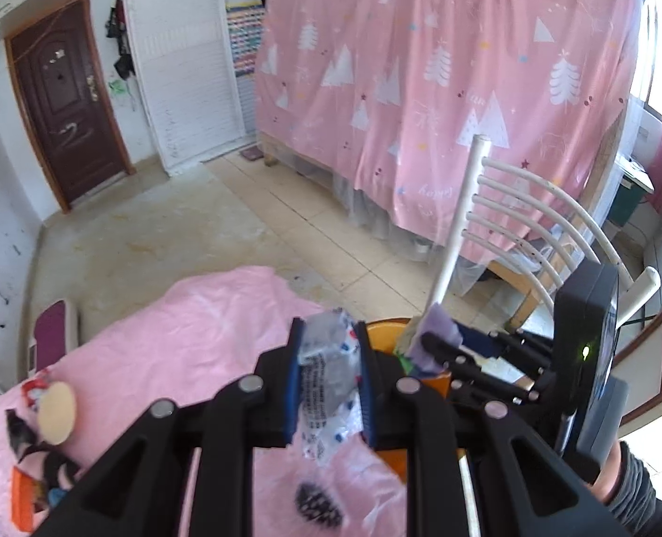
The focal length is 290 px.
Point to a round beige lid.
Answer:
(55, 412)

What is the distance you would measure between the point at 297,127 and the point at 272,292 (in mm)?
1503

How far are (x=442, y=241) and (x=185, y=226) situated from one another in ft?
4.781

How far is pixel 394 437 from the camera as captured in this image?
0.066 metres

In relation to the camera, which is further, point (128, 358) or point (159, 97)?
point (159, 97)

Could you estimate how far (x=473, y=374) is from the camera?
17.1 centimetres

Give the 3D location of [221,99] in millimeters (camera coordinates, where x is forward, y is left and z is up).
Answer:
(1988, 906, 1400)

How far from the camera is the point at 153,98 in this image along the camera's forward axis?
5.294ft

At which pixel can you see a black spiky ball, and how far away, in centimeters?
[318,504], 15.2 centimeters

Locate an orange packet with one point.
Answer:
[24, 506]

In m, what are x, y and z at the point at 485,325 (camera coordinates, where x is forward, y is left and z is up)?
(1.087, -0.650, -0.241)

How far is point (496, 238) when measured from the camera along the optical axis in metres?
0.896

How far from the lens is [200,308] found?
281 millimetres

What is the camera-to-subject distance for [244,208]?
1709 mm

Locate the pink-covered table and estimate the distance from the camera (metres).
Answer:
(191, 337), 0.259 metres

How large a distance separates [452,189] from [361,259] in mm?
551

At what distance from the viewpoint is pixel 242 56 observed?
1.863 m

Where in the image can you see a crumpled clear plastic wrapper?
(326, 388)

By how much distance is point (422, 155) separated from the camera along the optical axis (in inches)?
41.59

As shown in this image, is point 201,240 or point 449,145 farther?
point 201,240

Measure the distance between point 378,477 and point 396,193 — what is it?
111.6cm

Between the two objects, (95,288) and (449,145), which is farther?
(95,288)
